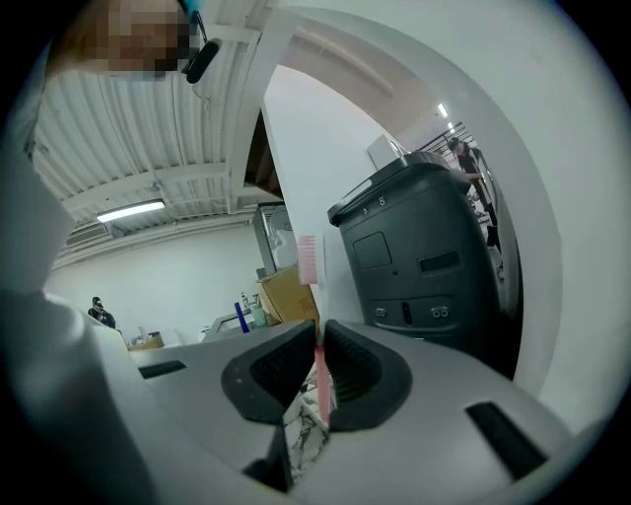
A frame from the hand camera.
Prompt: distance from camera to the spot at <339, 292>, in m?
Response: Approx. 0.814 m.

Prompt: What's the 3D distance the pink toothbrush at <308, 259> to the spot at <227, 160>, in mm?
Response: Approx. 2184 mm.

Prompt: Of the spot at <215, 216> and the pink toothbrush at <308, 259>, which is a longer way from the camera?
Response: The spot at <215, 216>.

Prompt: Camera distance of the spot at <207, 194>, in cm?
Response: Approx. 230.8 cm.

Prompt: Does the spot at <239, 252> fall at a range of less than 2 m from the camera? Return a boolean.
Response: False

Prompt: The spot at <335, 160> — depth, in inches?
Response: Approx. 45.1 in.

